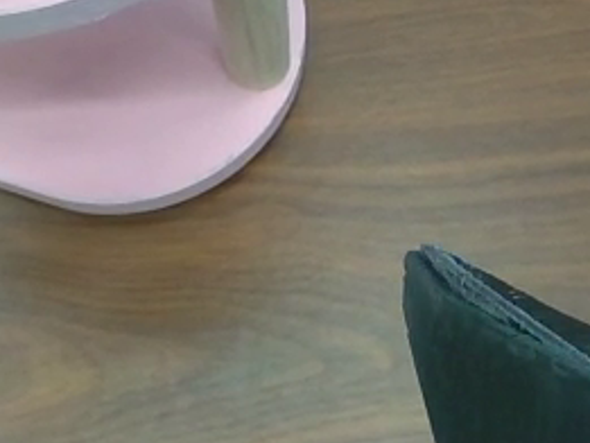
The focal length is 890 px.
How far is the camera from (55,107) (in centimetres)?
40.7

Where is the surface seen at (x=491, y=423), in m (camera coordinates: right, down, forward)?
(0.024, 0.025, 0.118)

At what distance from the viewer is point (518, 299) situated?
12.2 cm

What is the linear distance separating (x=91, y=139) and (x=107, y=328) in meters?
0.088

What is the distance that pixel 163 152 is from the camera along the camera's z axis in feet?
1.311

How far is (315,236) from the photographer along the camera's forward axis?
417 mm

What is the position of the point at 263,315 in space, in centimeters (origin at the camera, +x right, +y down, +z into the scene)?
(-1.5, 4.2, 40.6)

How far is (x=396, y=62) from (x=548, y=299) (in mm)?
131

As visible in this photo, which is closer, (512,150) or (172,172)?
(172,172)

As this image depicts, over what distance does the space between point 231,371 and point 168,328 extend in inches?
1.35

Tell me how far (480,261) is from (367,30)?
126mm

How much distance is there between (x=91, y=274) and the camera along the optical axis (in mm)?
411

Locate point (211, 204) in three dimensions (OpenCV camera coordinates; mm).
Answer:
(-40, -8, 422)

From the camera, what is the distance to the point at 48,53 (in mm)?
416

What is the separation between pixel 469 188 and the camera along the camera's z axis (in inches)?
16.66

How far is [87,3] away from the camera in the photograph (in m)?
0.239

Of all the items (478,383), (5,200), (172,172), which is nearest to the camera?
(478,383)

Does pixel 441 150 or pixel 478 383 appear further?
pixel 441 150

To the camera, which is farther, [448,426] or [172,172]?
[172,172]

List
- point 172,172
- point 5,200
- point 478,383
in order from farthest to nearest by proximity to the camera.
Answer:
point 5,200
point 172,172
point 478,383

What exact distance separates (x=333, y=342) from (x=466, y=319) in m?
0.280

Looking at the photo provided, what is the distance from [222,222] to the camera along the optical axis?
41.9 cm

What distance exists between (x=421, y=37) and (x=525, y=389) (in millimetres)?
360
